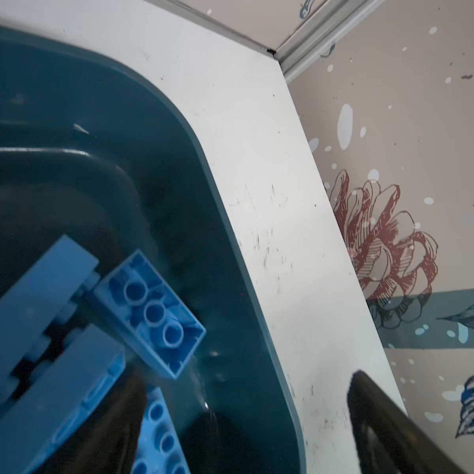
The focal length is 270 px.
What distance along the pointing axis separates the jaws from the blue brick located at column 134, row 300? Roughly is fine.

Roughly 2 inches.

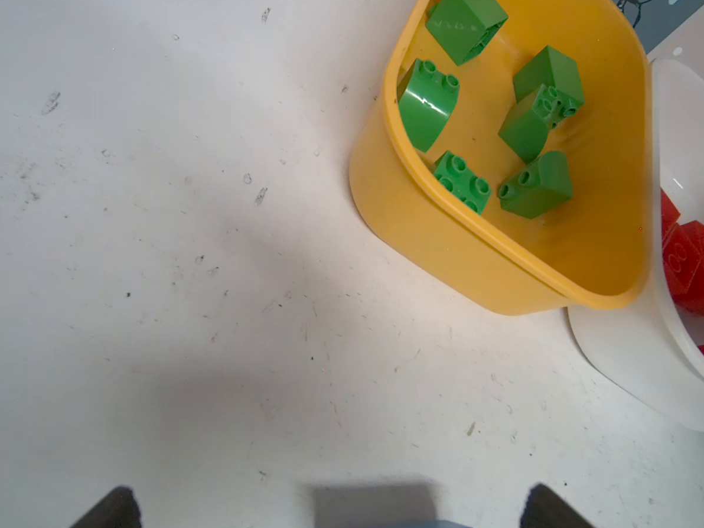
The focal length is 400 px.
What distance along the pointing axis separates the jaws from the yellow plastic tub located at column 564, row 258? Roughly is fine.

Roughly 6 inches.

